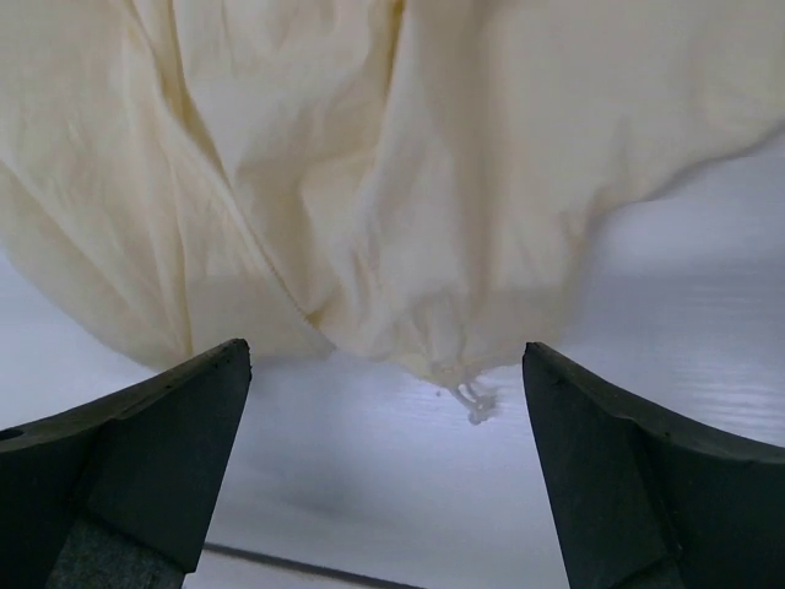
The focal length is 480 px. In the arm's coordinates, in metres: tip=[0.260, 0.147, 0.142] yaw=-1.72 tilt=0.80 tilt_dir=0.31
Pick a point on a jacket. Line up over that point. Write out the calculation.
Jacket: pixel (369, 161)
Spot straight below the gripper: (473, 301)
Gap right in the image ~ -0.046 m
Gap up in the image ~ 0.066 m
Image right, in the arm's axes = (cos(yaw), sin(yaw)) = (cos(-1.72), sin(-1.72)) = (-0.149, -0.989)
Image up, in the arm's axes = (-sin(yaw), cos(yaw)) = (0.989, -0.149)
Move = gap right * image right + gap up * image up = -0.046 * (-0.149, -0.989) + 0.066 * (0.989, -0.149) = (0.072, 0.036) m
Target = tip + move = (0.260, 0.147) + (0.072, 0.036) = (0.332, 0.183) m
Distance to move = sqrt(0.072**2 + 0.036**2) = 0.080 m
Lined up to begin with (within 0.02 m)? 0.080 >= 0.02, so no
